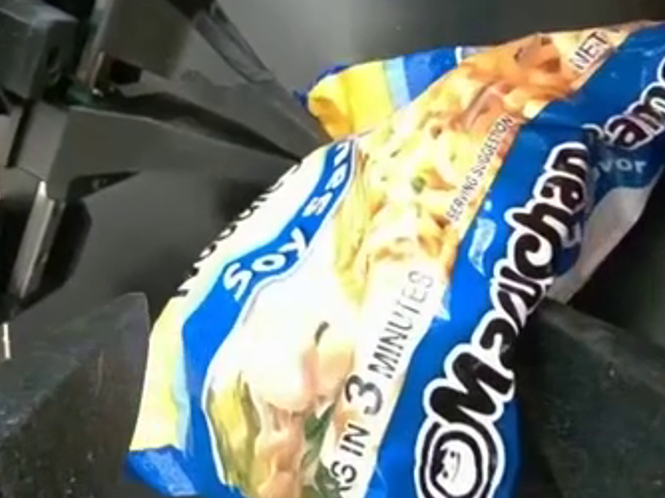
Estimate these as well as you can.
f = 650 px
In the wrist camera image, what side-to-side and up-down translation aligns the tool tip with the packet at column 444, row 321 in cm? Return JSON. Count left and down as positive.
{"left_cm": -1.2, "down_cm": -0.9}
